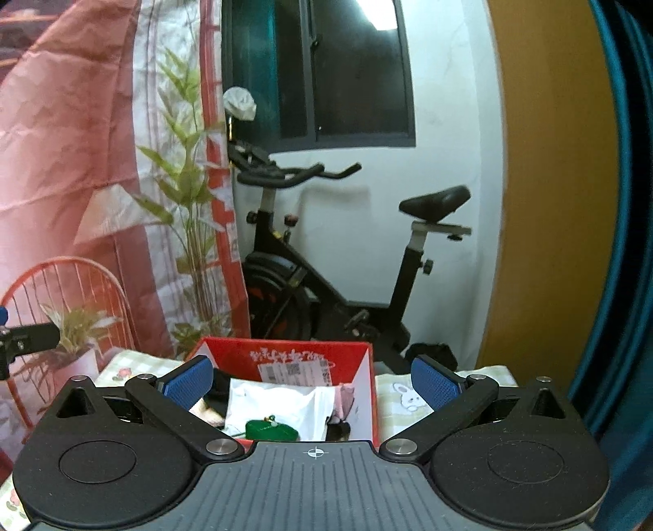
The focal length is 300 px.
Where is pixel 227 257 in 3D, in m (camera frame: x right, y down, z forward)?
(-0.309, -0.100, 1.088)

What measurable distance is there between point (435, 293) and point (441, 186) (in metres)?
0.469

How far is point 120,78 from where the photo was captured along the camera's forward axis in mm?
551

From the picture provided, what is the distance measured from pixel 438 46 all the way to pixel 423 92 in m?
0.241

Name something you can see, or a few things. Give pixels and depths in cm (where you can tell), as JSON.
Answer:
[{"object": "white bag", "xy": [274, 402], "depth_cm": 41.3}, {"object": "green checked cloth", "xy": [503, 376]}, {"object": "exercise bike", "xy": [315, 275], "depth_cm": 118.1}]

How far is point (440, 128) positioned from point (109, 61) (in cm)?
117.9

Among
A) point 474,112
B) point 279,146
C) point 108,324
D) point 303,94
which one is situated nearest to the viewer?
point 108,324

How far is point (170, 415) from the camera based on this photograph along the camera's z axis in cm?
6.6

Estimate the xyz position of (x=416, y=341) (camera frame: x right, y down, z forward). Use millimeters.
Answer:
(509, 272, 1400)

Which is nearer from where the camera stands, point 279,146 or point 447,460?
point 447,460

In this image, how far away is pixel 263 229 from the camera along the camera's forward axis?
1.194m

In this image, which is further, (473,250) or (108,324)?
(473,250)

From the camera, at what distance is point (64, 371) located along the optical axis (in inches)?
21.19

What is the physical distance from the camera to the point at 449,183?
1103 mm

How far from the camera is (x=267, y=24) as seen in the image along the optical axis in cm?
130.6

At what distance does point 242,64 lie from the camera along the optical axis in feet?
4.734

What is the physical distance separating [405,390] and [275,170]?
86.1cm

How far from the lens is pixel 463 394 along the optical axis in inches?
3.02
